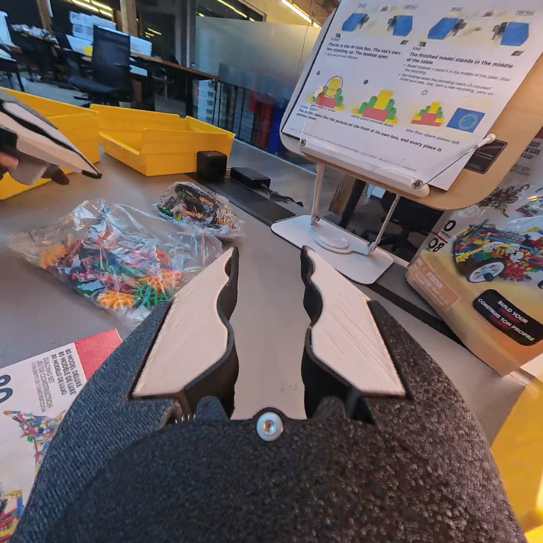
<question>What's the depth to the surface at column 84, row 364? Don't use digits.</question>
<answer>One hundred ninety-six millimetres</answer>
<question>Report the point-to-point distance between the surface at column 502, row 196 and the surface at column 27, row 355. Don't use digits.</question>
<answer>Five hundred sixty-six millimetres</answer>
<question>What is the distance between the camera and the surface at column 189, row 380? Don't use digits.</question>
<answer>Sixty-four millimetres</answer>
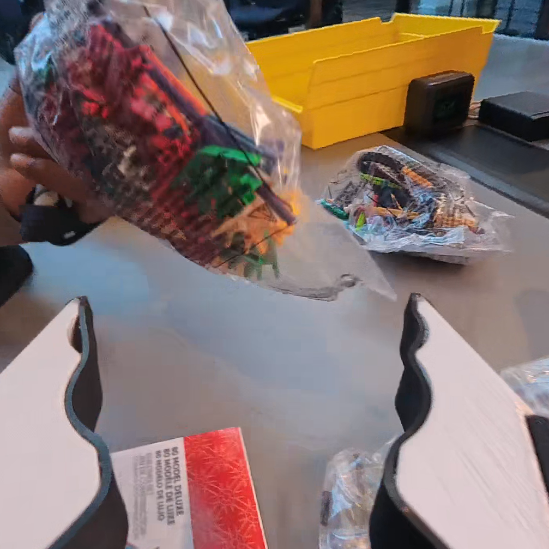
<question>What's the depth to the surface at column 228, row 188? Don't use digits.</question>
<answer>One hundred forty-five millimetres</answer>
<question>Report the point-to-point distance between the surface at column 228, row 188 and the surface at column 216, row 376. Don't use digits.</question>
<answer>One hundred fifty-nine millimetres</answer>
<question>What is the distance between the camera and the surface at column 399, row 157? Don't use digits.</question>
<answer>Three hundred forty-eight millimetres</answer>
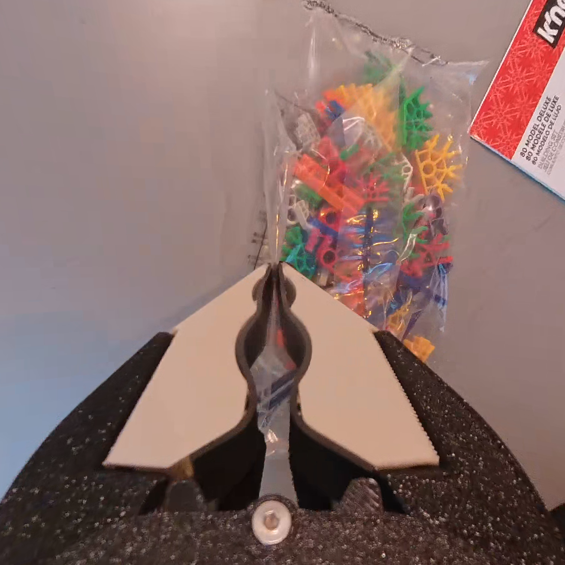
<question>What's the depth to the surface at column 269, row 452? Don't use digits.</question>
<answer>One hundred eighty-four millimetres</answer>
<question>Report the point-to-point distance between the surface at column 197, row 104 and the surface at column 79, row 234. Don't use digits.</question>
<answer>Eighty-six millimetres</answer>
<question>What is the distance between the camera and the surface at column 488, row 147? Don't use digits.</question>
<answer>Two hundred ten millimetres</answer>
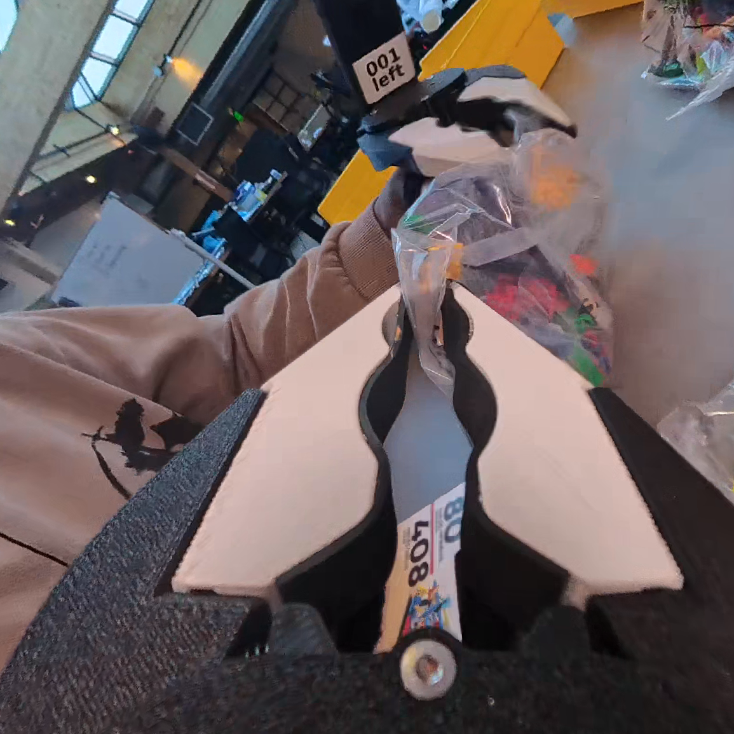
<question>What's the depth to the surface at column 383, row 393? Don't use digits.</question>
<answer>One hundred one millimetres</answer>
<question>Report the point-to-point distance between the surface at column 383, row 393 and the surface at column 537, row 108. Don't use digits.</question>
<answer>One hundred eighty-eight millimetres</answer>
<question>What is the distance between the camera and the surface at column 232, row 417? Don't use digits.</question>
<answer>Ninety-three millimetres</answer>
